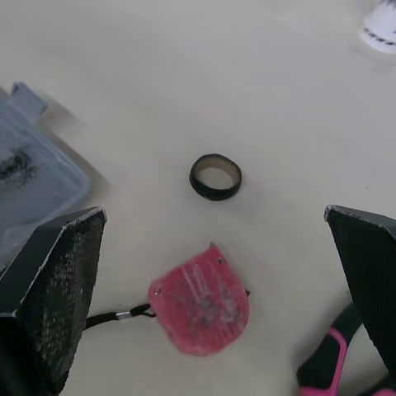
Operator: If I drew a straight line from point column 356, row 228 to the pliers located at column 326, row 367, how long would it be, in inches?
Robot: 5.4 in.
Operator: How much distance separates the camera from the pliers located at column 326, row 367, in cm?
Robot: 18.6 cm.
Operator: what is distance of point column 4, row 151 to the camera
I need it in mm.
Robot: 253 mm.
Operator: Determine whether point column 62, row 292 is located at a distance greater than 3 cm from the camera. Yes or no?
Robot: Yes.
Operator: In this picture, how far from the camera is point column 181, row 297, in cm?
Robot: 19.4 cm.
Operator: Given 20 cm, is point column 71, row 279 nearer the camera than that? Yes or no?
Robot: Yes.
